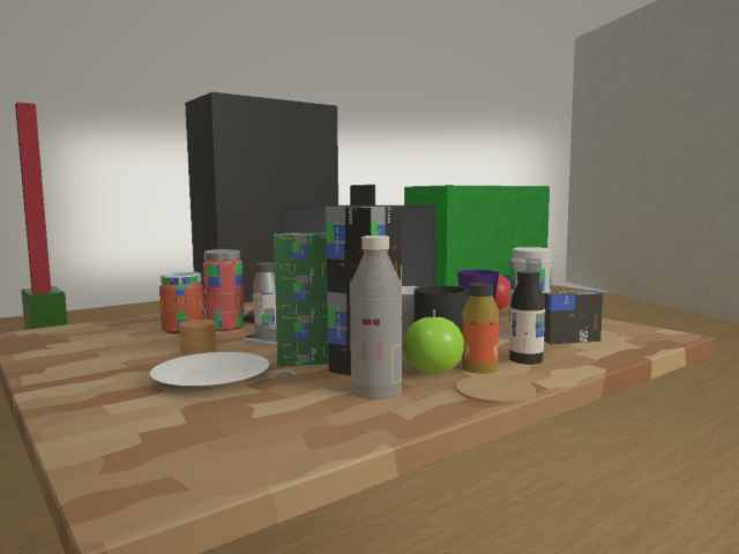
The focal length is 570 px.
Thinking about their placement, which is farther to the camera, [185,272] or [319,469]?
[185,272]

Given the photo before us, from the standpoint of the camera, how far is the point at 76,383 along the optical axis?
0.695 meters

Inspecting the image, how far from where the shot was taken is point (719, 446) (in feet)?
6.803

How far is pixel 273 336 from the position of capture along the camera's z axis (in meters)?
0.893

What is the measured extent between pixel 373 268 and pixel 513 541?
1.193 meters

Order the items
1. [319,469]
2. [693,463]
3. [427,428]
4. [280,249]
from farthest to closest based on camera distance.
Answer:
[693,463] > [280,249] > [427,428] > [319,469]

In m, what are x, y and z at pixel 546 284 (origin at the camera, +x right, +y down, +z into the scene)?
(0.293, 0.012, 0.947)

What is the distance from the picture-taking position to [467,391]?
64.2cm

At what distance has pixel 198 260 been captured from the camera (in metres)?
2.793

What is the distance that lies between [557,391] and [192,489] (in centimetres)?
41.2

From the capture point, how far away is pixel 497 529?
1.564m

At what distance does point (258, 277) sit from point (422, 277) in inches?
16.92

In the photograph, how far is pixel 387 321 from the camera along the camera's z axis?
0.621 metres

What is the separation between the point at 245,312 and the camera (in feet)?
3.710

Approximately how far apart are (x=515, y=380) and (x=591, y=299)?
26.1cm

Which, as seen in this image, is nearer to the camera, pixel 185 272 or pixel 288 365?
pixel 288 365

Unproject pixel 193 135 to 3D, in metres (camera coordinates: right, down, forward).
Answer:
(-0.830, -0.667, 2.699)

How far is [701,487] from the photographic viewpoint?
1779mm

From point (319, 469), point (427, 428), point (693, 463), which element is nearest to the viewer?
point (319, 469)

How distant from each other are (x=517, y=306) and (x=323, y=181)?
7.311 ft

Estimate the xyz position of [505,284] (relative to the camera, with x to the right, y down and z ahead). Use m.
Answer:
(0.260, 0.014, 1.099)

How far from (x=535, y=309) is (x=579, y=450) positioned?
4.970ft
